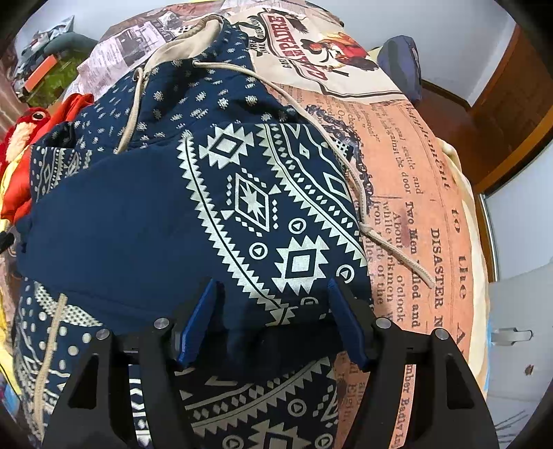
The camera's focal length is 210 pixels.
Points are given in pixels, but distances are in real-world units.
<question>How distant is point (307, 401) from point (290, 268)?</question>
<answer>~8.3 cm</answer>
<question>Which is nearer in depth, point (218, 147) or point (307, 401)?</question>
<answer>Point (307, 401)</answer>
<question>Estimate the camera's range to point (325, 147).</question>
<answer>~15.5 cm</answer>
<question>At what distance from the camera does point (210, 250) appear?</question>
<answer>~12.6 cm</answer>
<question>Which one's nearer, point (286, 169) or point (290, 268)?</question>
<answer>Point (290, 268)</answer>
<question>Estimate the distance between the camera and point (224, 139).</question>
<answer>~14.4 cm</answer>
